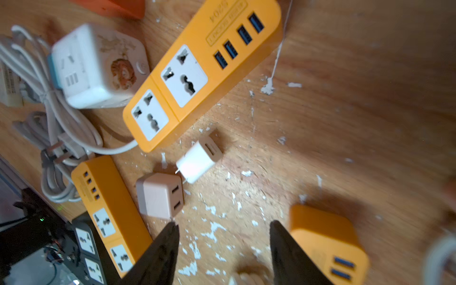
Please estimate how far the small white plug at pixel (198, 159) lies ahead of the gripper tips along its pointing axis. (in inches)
2.3 in forward.

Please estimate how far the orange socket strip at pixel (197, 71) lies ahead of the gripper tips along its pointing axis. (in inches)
2.8 in forward.

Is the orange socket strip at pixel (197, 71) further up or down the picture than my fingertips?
In the picture, the orange socket strip at pixel (197, 71) appears further up.

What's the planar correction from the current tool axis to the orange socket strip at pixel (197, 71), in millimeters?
Move the gripper 22 mm to the left and 77 mm up.

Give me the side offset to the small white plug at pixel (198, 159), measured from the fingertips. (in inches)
It's 0.9 in to the left.

